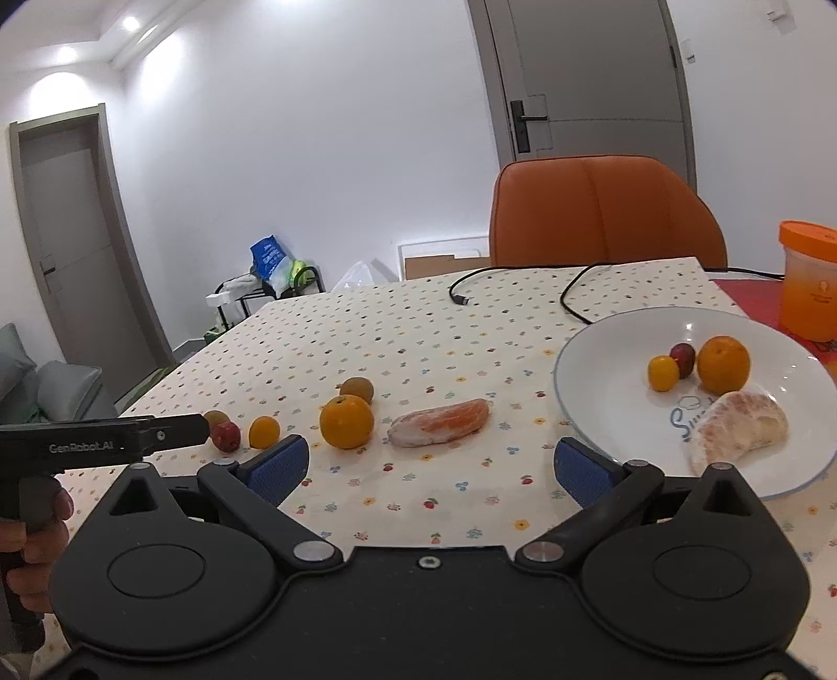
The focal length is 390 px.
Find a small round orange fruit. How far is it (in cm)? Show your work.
Position in the image: (347, 421)
Edges: (319, 421), (374, 421)
Apparent size = 374 - 319 = 55 px
True size ≈ 3.8 cm
Distance from the camera = focal length · true size / apparent size = 390 · 3.8 / 55 = 26.9 cm
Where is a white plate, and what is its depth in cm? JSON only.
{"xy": [602, 391], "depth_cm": 24.8}
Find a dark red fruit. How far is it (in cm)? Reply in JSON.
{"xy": [681, 352], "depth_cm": 24.5}
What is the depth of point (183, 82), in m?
1.607
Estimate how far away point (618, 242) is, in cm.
64.5
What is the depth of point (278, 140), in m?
1.712
